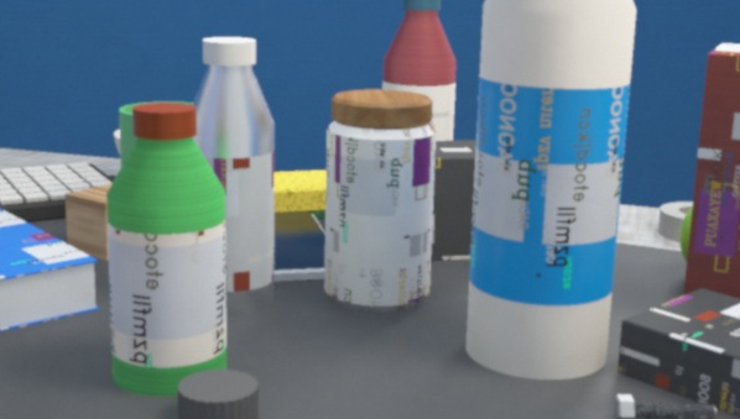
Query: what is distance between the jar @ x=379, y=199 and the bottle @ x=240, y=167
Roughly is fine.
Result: 8 cm
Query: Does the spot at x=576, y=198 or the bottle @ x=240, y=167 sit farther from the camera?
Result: the bottle @ x=240, y=167
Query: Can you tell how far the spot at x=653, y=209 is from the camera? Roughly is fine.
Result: 89 cm
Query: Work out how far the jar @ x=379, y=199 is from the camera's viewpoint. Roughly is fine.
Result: 61 cm
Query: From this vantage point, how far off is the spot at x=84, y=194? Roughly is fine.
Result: 72 cm
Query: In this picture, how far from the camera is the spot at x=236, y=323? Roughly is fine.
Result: 61 cm
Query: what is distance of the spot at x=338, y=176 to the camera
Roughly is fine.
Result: 61 cm
